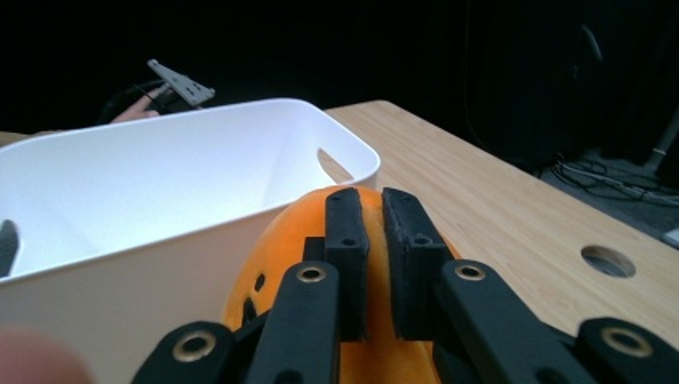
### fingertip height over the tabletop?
203 millimetres

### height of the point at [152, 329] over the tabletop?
89 millimetres

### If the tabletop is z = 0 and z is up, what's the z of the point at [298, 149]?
101 millimetres

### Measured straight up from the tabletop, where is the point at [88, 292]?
133 millimetres

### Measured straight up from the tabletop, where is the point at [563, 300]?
0 millimetres

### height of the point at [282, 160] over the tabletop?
86 millimetres

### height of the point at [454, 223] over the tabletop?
0 millimetres

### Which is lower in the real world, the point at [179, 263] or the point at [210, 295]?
The point at [210, 295]

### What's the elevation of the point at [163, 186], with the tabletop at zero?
85 millimetres

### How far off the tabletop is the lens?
271 millimetres

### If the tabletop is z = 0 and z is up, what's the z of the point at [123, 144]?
135 millimetres

